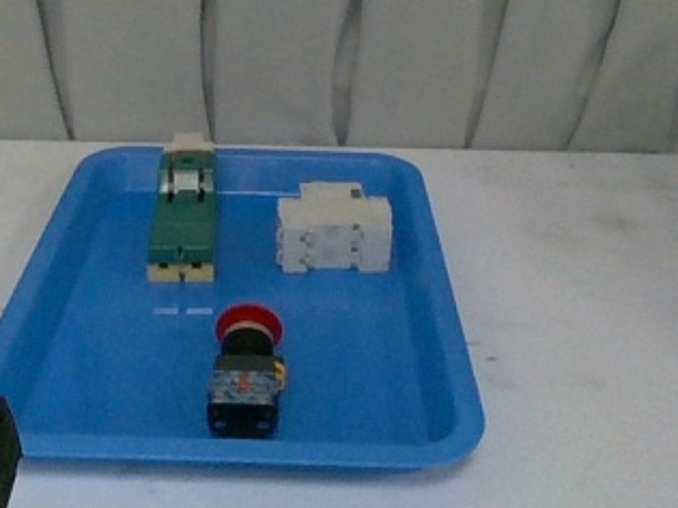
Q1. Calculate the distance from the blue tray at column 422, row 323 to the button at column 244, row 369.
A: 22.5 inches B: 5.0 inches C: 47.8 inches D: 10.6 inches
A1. B

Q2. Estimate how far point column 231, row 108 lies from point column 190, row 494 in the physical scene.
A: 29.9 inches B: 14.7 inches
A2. B

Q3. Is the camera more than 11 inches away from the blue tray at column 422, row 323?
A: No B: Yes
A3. B

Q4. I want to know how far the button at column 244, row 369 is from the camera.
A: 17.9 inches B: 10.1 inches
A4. A

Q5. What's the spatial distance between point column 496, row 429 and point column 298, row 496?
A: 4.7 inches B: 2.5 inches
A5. A

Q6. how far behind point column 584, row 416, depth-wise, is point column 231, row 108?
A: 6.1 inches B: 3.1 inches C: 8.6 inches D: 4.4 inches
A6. C

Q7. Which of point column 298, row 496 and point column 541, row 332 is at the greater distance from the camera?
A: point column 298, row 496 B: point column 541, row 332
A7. B

